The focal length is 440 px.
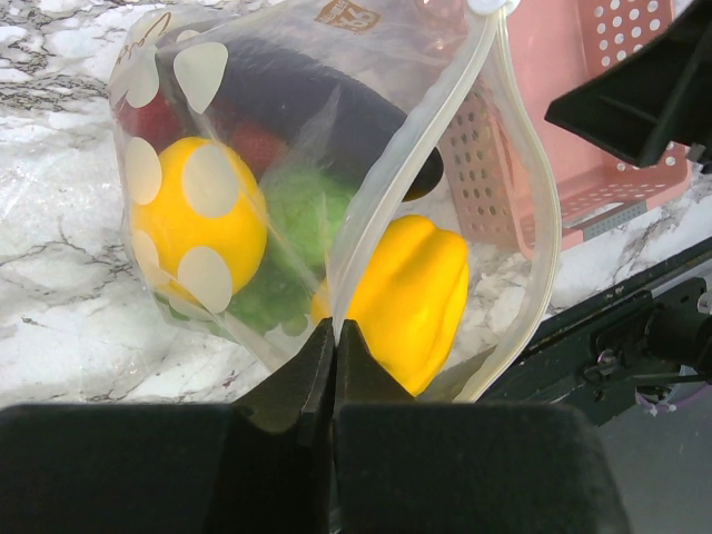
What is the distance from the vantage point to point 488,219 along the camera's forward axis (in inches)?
13.90

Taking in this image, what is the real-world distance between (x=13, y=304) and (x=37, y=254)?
0.04 m

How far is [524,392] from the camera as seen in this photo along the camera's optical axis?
18.11 inches

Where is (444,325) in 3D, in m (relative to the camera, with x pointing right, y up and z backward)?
(0.043, -0.027, -0.221)

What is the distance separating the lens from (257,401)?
0.257 feet

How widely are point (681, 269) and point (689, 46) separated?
0.42m

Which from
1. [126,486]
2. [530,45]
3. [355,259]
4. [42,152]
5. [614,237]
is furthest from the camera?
[614,237]

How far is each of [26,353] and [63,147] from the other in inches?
5.37

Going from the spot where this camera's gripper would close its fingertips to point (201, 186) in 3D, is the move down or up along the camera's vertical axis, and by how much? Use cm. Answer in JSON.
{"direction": "up", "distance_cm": 5.3}

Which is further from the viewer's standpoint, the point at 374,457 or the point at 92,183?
the point at 92,183

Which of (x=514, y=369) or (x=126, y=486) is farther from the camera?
(x=514, y=369)

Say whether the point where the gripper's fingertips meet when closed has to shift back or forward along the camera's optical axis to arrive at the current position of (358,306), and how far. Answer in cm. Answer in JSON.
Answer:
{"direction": "forward", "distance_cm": 5.3}

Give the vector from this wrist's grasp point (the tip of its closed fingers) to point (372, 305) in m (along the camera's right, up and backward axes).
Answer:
(0.012, 0.004, -0.053)

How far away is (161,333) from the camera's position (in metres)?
0.31

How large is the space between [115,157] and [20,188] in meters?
0.06

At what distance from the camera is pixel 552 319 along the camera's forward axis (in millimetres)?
464

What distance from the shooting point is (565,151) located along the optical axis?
1.437 ft

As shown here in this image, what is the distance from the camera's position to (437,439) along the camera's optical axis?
31mm

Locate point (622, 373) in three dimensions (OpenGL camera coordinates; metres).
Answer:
(0.309, -0.118, -0.507)

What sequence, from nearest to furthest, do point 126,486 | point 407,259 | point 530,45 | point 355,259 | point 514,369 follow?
1. point 126,486
2. point 355,259
3. point 407,259
4. point 530,45
5. point 514,369

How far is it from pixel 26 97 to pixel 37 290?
121 millimetres

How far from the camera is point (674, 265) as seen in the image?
1.755ft

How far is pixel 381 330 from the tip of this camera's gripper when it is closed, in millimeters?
53

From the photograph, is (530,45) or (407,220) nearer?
(407,220)

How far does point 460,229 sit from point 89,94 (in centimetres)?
30.5

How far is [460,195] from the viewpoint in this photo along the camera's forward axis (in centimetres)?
38.0

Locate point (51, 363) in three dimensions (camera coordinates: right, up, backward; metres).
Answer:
(-0.206, -0.061, -0.289)
